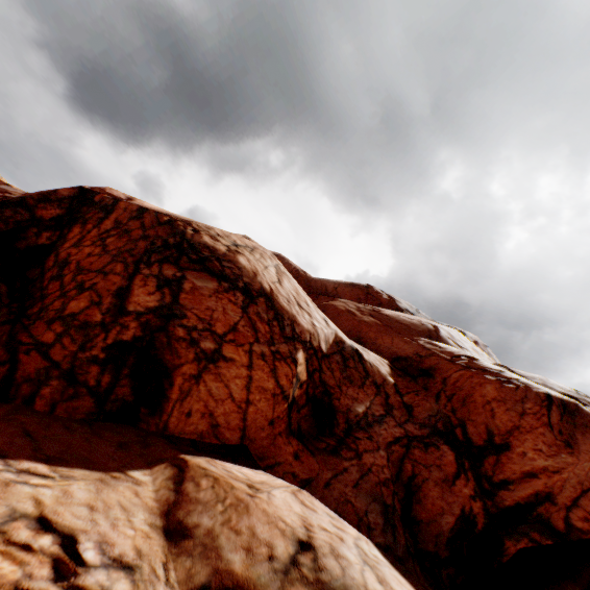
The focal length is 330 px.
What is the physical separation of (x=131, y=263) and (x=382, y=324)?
533 inches

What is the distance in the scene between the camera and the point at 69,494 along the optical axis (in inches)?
188

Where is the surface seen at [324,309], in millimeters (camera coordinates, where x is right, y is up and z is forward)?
(1736, -878, 19951)

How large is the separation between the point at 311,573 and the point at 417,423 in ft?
26.8

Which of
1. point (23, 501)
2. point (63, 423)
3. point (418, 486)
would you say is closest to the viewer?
point (23, 501)

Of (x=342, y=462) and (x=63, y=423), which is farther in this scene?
(x=342, y=462)

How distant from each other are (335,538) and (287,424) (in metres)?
3.80

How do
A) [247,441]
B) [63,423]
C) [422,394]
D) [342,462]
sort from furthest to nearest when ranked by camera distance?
[422,394]
[342,462]
[247,441]
[63,423]

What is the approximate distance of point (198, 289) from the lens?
864 cm

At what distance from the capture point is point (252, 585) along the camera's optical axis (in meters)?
4.36

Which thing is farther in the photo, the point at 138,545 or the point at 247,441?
the point at 247,441

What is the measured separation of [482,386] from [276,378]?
25.8 ft

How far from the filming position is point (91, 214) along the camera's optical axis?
9576mm

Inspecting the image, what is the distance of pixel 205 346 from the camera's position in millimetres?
8155

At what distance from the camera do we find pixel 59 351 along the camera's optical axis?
690 centimetres

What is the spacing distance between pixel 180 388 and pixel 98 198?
6.33 metres

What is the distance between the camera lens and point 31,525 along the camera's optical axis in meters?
4.00

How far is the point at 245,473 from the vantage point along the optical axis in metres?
7.13

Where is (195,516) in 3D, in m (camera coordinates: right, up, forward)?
(-1.62, -3.60, 5.27)

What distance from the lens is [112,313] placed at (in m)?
7.54

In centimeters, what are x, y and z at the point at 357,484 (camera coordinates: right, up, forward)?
(172, -532, 929)

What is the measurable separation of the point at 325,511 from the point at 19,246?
1009cm

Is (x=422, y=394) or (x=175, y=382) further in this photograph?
(x=422, y=394)
